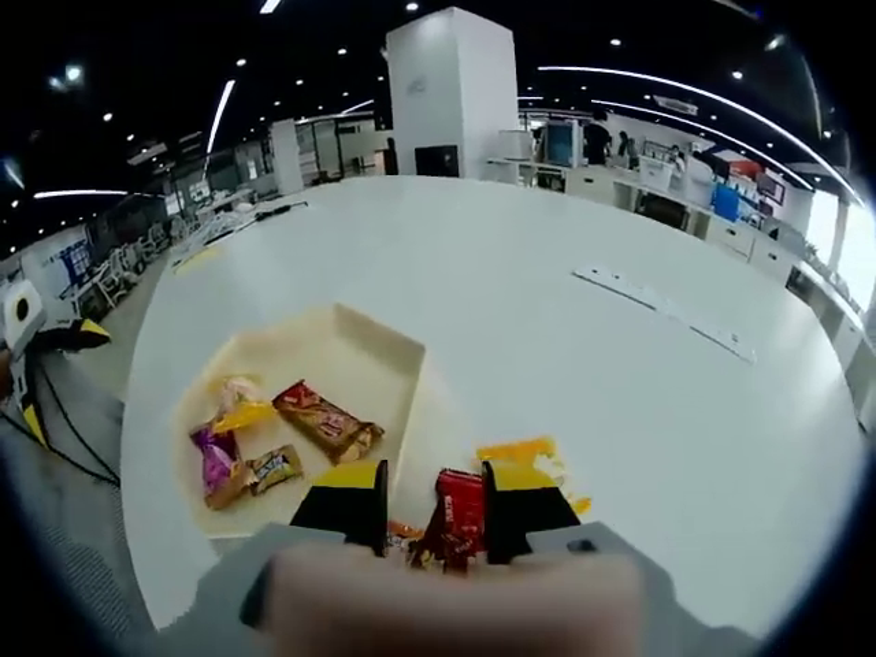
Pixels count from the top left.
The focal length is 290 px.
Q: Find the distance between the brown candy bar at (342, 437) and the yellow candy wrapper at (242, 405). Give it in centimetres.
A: Straight line: 8.4 centimetres.
